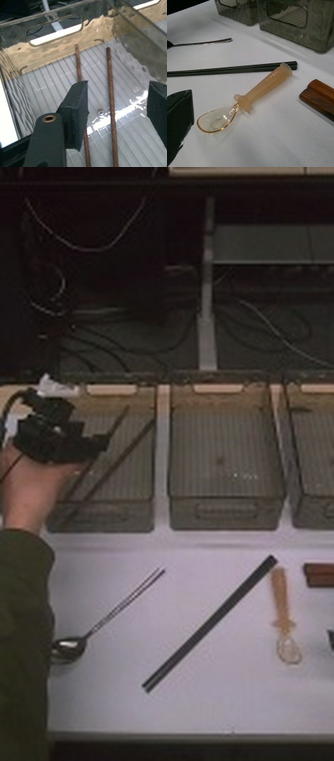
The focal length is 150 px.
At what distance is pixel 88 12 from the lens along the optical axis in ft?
0.74

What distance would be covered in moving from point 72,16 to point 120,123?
0.16 metres

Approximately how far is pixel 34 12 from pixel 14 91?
146.7 cm

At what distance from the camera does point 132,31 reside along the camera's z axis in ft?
0.61

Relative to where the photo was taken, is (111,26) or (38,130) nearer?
(38,130)

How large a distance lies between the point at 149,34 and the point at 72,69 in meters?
0.12

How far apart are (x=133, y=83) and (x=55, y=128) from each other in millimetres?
175

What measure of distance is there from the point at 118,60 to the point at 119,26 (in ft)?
0.18

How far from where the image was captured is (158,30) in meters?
0.17

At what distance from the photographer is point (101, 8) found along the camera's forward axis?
22.5 cm

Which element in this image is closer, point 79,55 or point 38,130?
point 38,130

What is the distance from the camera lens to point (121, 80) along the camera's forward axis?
0.727 ft

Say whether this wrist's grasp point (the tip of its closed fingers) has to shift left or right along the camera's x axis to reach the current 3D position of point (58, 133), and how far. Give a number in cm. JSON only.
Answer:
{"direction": "left", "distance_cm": 3.6}

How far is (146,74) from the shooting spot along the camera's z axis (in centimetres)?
19.3

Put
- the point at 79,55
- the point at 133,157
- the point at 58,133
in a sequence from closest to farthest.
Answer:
the point at 58,133 < the point at 133,157 < the point at 79,55

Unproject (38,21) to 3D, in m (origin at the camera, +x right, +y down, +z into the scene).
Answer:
(-0.058, -0.082, 0.207)

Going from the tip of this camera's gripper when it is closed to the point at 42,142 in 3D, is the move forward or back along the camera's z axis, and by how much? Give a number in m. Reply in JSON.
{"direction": "back", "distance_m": 0.053}

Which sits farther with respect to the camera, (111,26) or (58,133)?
(111,26)

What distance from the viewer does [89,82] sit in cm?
22.5

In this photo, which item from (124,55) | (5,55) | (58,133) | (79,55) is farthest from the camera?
(79,55)

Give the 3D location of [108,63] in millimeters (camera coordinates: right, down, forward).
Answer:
(40, -33, 238)

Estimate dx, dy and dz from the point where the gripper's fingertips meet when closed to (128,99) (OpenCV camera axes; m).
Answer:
(0.038, 0.014, 0.093)

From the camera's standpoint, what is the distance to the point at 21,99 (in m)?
0.18

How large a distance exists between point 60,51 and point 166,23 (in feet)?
0.73

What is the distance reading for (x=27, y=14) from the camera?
1.21 m

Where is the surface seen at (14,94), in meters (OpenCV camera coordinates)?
(-0.066, 0.011, 0.158)

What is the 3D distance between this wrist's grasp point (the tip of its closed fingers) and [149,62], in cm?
9.2
